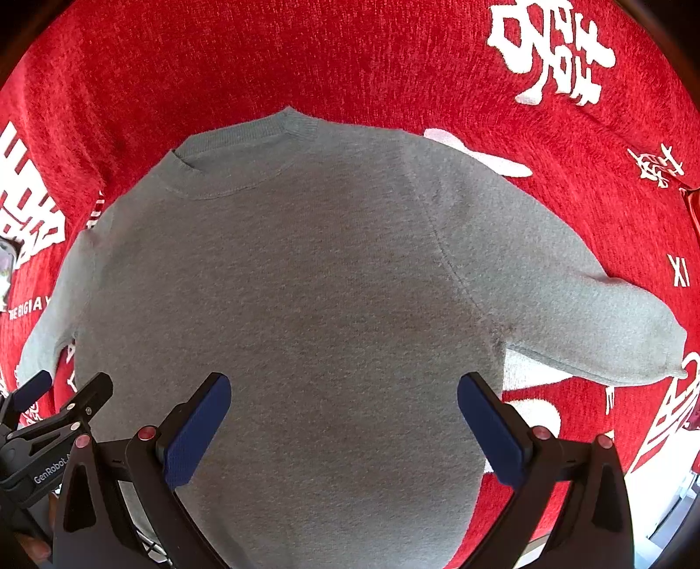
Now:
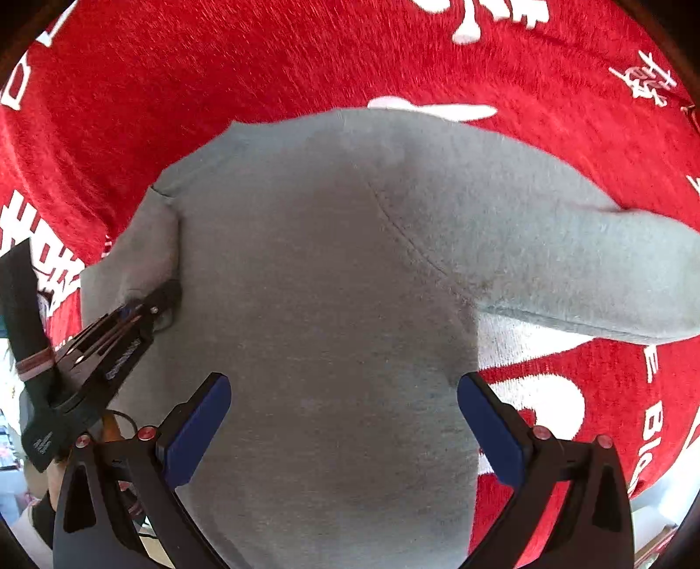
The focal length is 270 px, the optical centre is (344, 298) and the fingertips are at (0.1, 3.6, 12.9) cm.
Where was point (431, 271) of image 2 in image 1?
[474, 310]
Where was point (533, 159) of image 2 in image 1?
[555, 227]
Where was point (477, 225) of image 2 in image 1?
[511, 278]
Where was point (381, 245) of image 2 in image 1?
[435, 279]
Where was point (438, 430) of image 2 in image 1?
[461, 437]
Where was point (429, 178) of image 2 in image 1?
[481, 229]
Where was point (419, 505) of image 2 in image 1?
[435, 500]
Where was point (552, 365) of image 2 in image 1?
[543, 393]
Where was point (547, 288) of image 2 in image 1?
[550, 335]
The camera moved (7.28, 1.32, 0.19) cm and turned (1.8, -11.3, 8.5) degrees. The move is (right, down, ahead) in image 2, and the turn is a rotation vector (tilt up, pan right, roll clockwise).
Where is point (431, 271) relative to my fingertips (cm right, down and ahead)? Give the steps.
In image 1: (474, 310)
Lens distortion: too large to triangulate
Depth ≈ 14.8 cm
Right of the camera ≈ 5.0 cm
Down from the camera ≈ -1.6 cm
Offset = (right, down, depth) - fingertips = (5.0, -1.6, 14.8) - (0.1, 3.6, 12.9) = (4.9, -5.2, 1.9) cm
Would the fingertips close on that exact spot? no
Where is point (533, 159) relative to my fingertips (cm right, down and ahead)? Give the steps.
In image 1: (555, 227)
Lens distortion: too large to triangulate
Depth ≈ 14.4 cm
Right of the camera ≈ 14.2 cm
Down from the camera ≈ -10.4 cm
Offset = (right, down, depth) - fingertips = (14.2, -10.4, 14.4) - (0.1, 3.6, 12.9) = (14.1, -14.0, 1.5) cm
Would the fingertips close on that exact spot? no
